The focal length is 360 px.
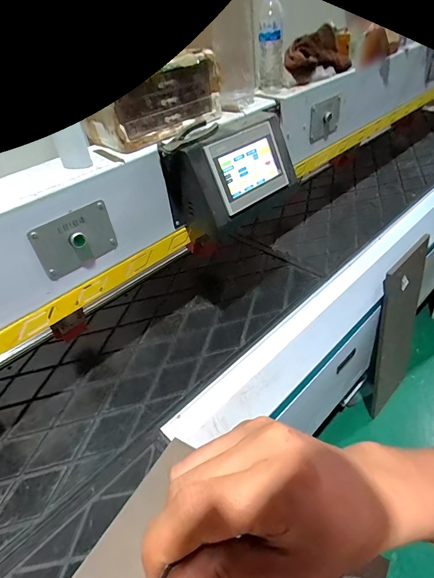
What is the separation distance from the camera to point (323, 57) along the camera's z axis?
0.965 meters

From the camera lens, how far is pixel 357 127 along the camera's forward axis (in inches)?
48.12

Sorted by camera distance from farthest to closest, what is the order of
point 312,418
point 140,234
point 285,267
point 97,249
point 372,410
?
point 372,410 > point 312,418 > point 285,267 > point 140,234 > point 97,249

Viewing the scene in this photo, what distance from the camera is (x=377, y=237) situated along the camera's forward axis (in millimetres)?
1244

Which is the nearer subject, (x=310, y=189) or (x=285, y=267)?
(x=285, y=267)

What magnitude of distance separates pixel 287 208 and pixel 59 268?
95.8 cm

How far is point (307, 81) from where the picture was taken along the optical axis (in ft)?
3.257

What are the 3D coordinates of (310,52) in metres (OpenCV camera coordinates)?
(0.249, -0.632, 0.964)

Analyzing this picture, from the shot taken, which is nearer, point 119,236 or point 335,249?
point 119,236

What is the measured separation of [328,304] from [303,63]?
26.49 inches

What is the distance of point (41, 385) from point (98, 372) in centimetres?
14.1

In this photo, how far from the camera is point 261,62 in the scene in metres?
0.926

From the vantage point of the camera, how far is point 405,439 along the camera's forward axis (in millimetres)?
1647

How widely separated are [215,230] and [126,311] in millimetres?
418

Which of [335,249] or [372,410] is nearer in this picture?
[335,249]

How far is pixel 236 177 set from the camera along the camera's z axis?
0.779 meters

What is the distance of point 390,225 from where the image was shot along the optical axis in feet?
3.930

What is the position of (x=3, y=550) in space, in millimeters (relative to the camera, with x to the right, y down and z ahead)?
(-370, 452, 623)

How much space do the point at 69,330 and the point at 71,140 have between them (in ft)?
1.433

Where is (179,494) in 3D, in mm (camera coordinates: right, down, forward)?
(-16, 90, 157)

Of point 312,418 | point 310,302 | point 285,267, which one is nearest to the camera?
point 310,302

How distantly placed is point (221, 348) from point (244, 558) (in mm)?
749

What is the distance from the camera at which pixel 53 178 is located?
65.2 centimetres
